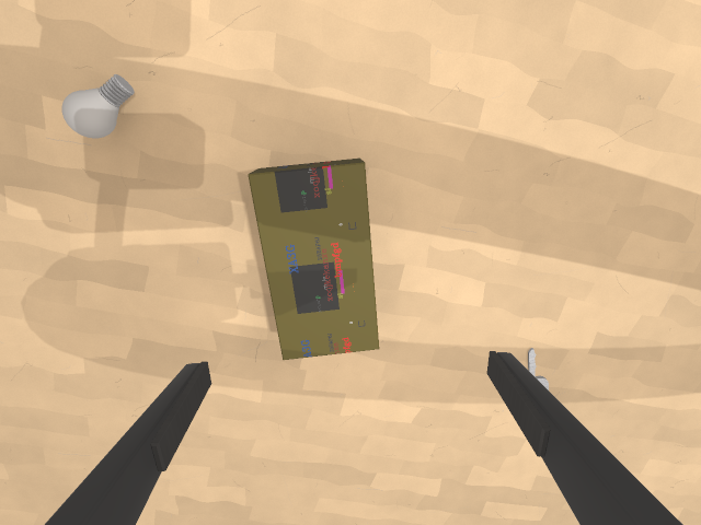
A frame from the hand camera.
Of the point at 230,14 and the point at 199,349, the more remote from the camera is the point at 199,349.
Measured from the camera, the farther of the bulb at pixel 96,107 and the point at 114,203 is the point at 114,203.
From where the picture was taken, the point at 468,483 is about 13 inches away.
Judging by eye, the box at pixel 318,256 is 8 inches from the camera.
The Euclidean distance from the bulb at pixel 96,107 to the box at pixel 318,256 measures 5 inches.
From the viewpoint of this photo, the point at 357,27 is 8 inches away.
